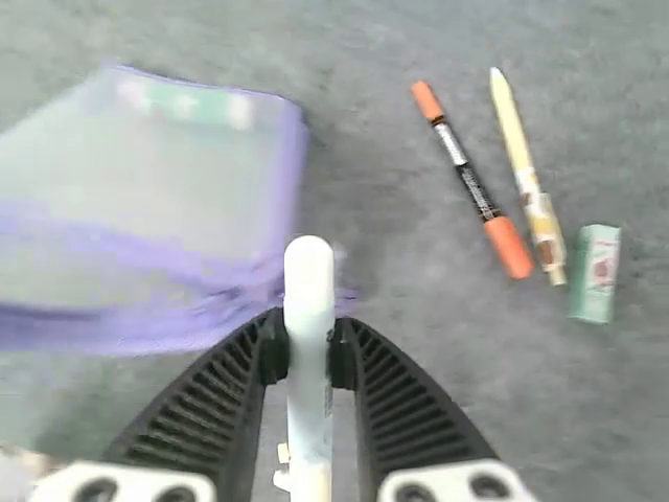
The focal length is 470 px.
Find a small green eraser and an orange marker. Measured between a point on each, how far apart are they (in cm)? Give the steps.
Small green eraser: at (596, 272), depth ≈ 28.7 cm
Orange marker: at (470, 192), depth ≈ 30.4 cm
Difference across the image ≈ 8.7 cm
Depth difference = 30.4 - 28.7 = 1.7 cm
Straight-line distance = √(difference across the image² + depth difference²) = √(8.7² + 1.7²) = 8.9 cm
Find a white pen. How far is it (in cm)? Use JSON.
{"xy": [310, 283], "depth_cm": 11.9}
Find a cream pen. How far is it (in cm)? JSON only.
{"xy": [523, 173], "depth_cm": 30.0}
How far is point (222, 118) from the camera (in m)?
0.31
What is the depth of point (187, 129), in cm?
31.3
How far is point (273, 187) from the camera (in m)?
0.31
